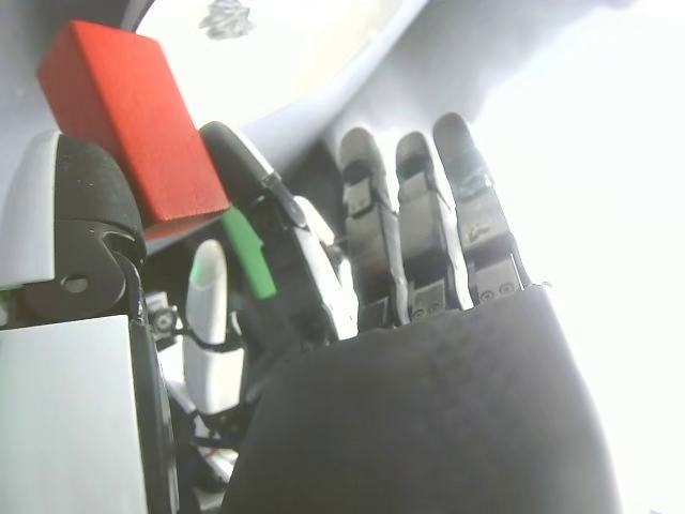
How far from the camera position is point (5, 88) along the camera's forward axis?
15.6 cm

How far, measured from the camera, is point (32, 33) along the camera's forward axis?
140 millimetres

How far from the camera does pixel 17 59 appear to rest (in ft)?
0.482
